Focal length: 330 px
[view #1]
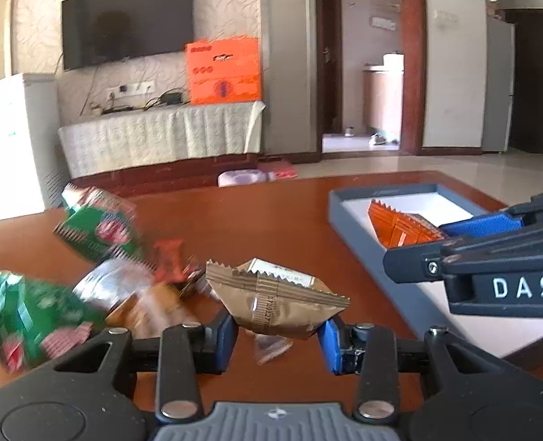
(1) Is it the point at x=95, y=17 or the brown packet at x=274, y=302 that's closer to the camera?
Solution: the brown packet at x=274, y=302
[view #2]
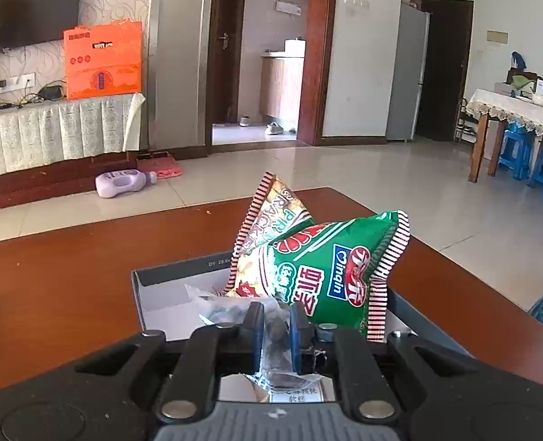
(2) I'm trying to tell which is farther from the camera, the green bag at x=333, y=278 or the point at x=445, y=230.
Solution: the point at x=445, y=230
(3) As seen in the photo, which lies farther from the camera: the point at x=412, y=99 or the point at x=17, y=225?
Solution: the point at x=412, y=99
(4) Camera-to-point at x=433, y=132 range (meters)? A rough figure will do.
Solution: 4.1 m
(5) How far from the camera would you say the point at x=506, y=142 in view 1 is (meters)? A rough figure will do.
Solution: 3.0 m
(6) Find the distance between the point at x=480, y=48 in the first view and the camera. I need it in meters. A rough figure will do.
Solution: 2.5 m
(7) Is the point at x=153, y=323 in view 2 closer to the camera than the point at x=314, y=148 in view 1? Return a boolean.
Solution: true
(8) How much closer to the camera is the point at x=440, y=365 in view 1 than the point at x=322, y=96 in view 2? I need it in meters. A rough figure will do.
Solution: 2.6 m
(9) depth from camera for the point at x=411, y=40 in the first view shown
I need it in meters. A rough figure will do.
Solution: 2.4 m
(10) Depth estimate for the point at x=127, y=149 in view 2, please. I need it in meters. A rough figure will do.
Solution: 1.6 m
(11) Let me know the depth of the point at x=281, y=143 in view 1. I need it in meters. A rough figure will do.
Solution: 2.4 m
